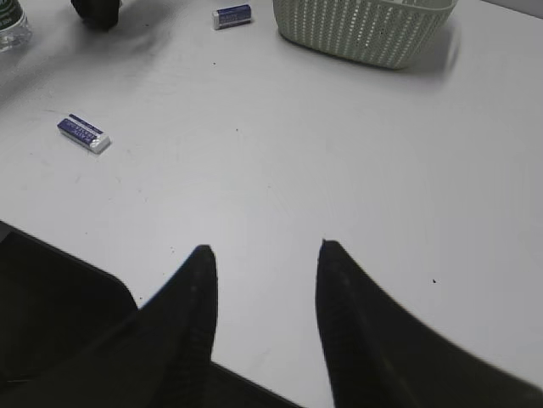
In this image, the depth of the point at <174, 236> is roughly 36.6 centimetres.
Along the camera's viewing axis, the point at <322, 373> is 31.3 centimetres out.
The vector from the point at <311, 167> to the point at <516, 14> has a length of 40.8 centimetres.
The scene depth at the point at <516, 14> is 58.3 centimetres.
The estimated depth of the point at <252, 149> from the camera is 42.4 centimetres.
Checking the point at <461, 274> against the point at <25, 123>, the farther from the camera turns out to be the point at <25, 123>.
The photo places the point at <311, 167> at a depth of 41.6 centimetres.
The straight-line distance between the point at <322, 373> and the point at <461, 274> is 15.0 centimetres.
